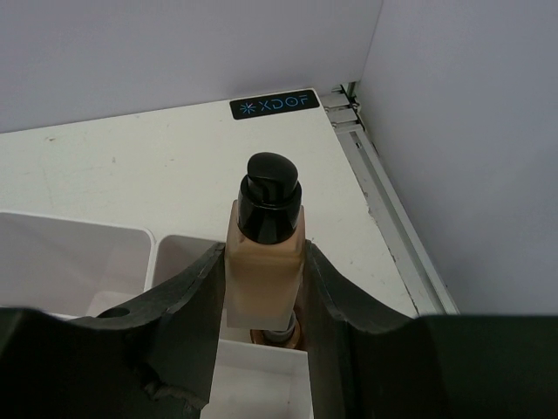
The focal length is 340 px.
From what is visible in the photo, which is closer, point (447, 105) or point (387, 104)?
point (447, 105)

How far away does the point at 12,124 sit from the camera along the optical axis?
1.260 ft

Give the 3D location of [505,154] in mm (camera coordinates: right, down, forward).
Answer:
(176, -46, 263)

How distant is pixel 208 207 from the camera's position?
350 mm

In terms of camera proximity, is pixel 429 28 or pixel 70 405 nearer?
pixel 70 405

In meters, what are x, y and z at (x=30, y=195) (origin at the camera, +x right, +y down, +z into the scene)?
(-0.256, -0.019, 0.347)

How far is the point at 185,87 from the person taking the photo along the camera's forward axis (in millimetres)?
404

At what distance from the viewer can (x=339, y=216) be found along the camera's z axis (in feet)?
1.153

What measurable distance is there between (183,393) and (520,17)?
297 mm

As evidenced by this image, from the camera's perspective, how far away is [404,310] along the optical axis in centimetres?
30.5

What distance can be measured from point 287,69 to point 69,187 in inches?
11.15

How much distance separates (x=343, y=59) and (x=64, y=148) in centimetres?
35.0

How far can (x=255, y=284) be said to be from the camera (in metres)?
0.141

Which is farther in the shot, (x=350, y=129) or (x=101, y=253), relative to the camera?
(x=350, y=129)

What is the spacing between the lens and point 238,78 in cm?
41.4

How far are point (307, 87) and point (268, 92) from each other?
0.053 m

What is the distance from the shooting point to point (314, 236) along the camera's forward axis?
1.110ft

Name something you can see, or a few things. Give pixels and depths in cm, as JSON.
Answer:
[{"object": "beige bottle", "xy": [263, 301], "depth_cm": 15.1}]
